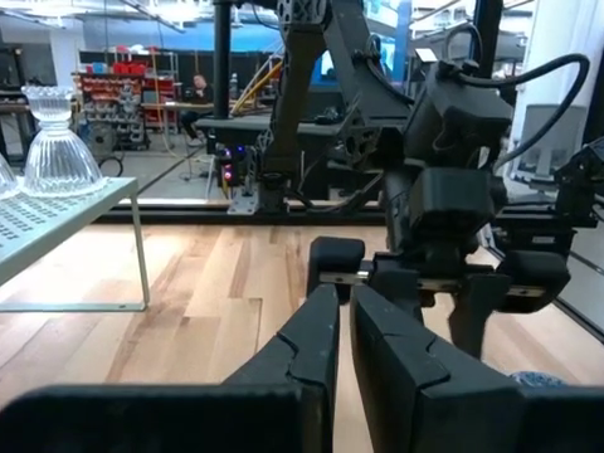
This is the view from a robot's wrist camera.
Of the two, point [64, 185] and point [427, 354], which one is farther back?
point [64, 185]
Next, the distance between point [356, 279] and point [142, 288].
26.3 cm
Which lies at a shorter distance from the camera: point [292, 160] or point [142, 288]?
point [142, 288]
Relative to the camera, is point [599, 105] nearer than point [356, 279]? True or false?
false
From the camera, how far is point [503, 325]?
42.8 cm
Could you tell me how far apart point [503, 325] and point [64, 185] really are?
44.5 cm
